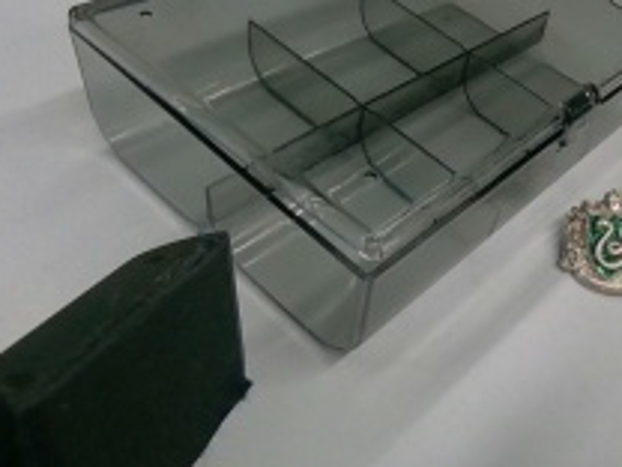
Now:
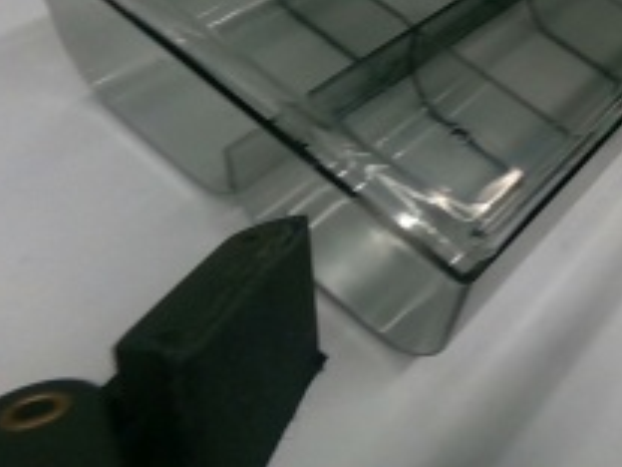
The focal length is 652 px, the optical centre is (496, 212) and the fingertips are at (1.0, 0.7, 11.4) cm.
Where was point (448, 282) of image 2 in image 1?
[357, 282]
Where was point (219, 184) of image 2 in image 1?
[201, 217]
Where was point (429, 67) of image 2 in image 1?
[374, 137]
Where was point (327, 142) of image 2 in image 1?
[289, 188]
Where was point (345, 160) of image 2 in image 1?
[302, 202]
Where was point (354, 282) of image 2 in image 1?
[302, 295]
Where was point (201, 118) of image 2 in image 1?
[194, 169]
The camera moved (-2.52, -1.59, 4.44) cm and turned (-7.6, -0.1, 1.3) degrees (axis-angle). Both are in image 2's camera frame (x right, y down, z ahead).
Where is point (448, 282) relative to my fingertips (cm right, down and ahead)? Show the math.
Match in image 1: (357, 282)
Lens distortion: small
Corrected for the turn = (357, 282) rotated by (7.6, 0.1, -1.3) degrees = (360, 198)
Parallax in x = 360 - 448 = -88 px
Pixels from centre = 360 - 496 = -136 px
Depth = (focal length × move right - pixels from centre × move ahead) / parallax = (652 × (-2.52) - (-136) × 4.44) / (-88) = (-1643.04 - (-603.84)) / (-88) = -1039.2 / (-88) = 11.8 cm
Right of the camera = (x - centre x) × depth / focal length = (448 - 496) × 11.8 / 652 = -0.9 cm
Down from the camera = (y - centre y) × depth / focal length = (282 - 212) × 11.8 / 652 = 1.3 cm
From the fingertips = (right, down, depth) - fingertips = (-0.9, 1.3, 11.8) - (1.0, 0.7, 11.4) = (-1.9, 0.6, 0.4) cm
Between the fingers? yes
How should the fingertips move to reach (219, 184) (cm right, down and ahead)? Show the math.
Match in image 1: (201, 217)
Lens distortion: small
Corrected for the turn = (201, 217) rotated by (7.6, 0.1, -1.3) degrees = (199, 137)
Parallax in y = 137 - 184 = -47 px
Pixels from centre = 137 - 212 = -75 px
Depth = (focal length × move down - pixels from centre × move ahead) / parallax = (652 × (-1.59) - (-75) × 4.44) / (-47) = (-1036.68 - (-333)) / (-47) = -703.68 / (-47) = 15.0 cm
Right of the camera = (x - centre x) × depth / focal length = (219 - 496) × 15.0 / 652 = -6.4 cm
Down from the camera = (y - centre y) × depth / focal length = (184 - 212) × 15.0 / 652 = -0.6 cm
From the fingertips = (right, down, depth) - fingertips = (-6.4, -0.6, 15.0) - (1.0, 0.7, 11.4) = (-7.4, -1.3, 3.6) cm
Between the fingers? no
